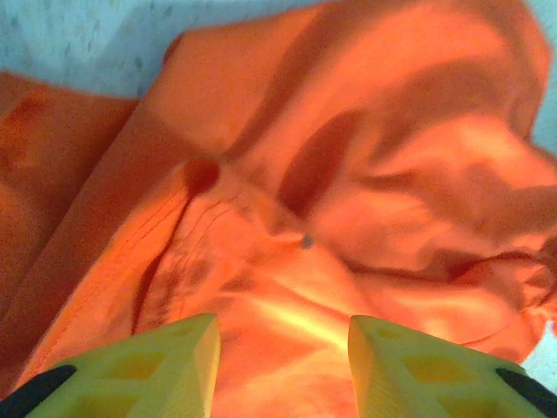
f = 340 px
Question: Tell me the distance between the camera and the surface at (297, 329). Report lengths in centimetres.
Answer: 18.4

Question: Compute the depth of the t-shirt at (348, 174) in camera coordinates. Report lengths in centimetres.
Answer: 18.0

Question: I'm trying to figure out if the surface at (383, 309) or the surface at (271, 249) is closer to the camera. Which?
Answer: surface at (271, 249)

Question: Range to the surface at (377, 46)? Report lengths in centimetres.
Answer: 18.2

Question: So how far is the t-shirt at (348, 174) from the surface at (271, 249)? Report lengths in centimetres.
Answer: 6.4

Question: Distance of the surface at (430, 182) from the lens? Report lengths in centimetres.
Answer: 21.2

